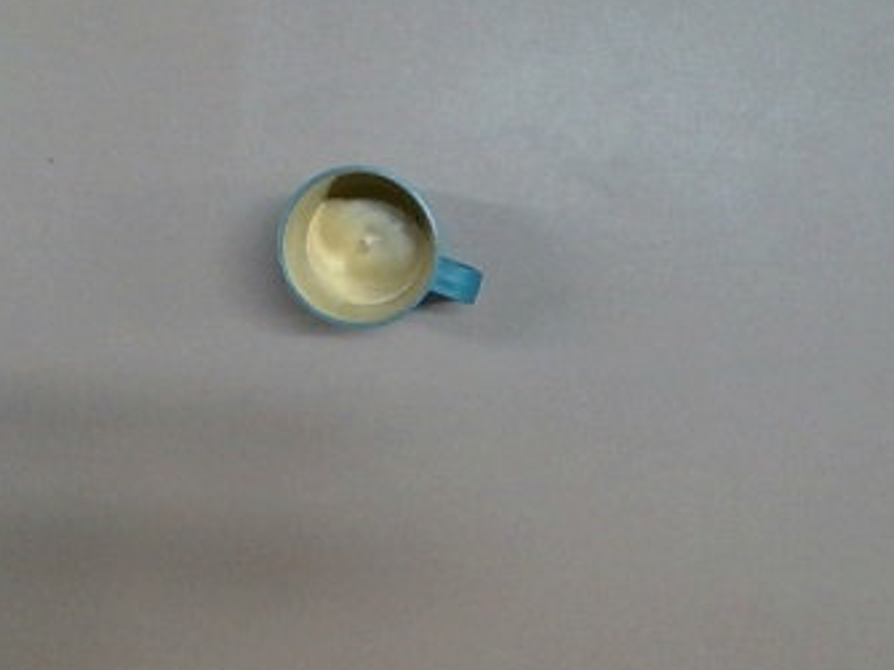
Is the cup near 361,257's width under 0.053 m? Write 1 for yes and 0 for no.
0
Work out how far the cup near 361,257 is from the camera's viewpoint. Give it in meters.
0.619 m.
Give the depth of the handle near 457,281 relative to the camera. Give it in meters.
0.583 m.
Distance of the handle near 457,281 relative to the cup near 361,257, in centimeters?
6.8 cm.
